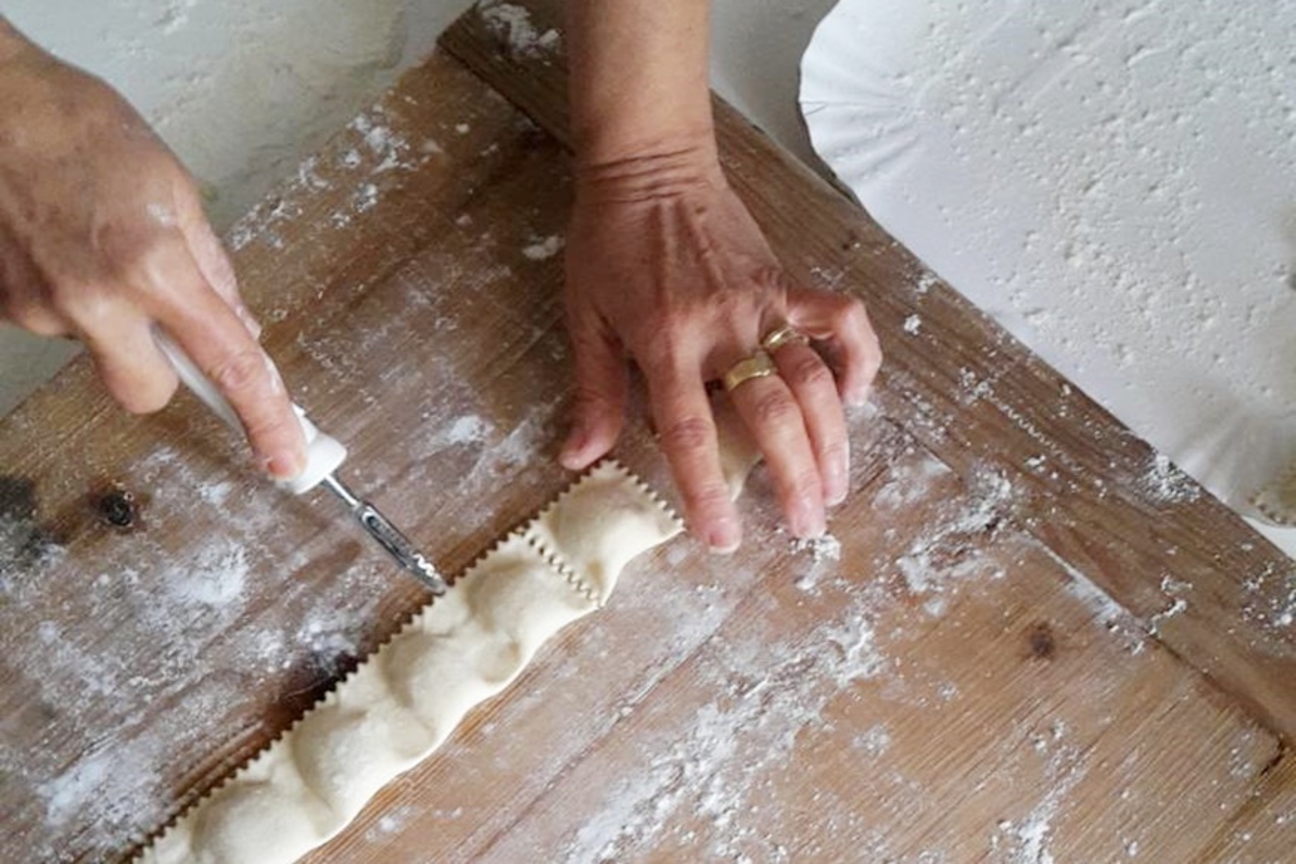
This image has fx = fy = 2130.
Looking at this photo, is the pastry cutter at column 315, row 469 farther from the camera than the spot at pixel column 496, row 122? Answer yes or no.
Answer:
no
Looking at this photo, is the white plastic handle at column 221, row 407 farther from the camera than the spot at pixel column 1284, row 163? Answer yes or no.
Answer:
no
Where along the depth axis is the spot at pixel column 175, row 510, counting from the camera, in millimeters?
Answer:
It's roughly 907 mm from the lens.
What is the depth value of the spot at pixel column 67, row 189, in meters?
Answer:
It's about 0.778 m away.
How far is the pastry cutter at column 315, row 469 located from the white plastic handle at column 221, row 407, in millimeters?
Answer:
48 mm
